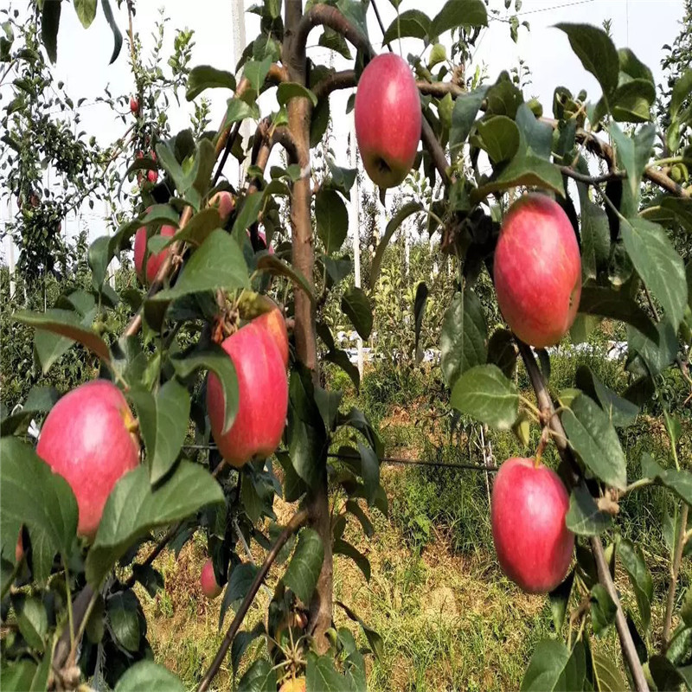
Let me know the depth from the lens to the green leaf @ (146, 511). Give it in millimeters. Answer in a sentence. Measured from the camera, the green leaf @ (146, 511) is 515 millimeters away.
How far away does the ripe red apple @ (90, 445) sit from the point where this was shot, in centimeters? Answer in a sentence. The camera sees the ripe red apple @ (90, 445) at a depth of 55.9 centimeters.
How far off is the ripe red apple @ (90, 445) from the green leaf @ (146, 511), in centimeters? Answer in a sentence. The green leaf @ (146, 511) and the ripe red apple @ (90, 445) sit about 6.5 centimeters from each other.
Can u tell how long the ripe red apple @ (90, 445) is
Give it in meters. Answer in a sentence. In the real world, the longest dimension of the ripe red apple @ (90, 445) is about 0.085 meters.
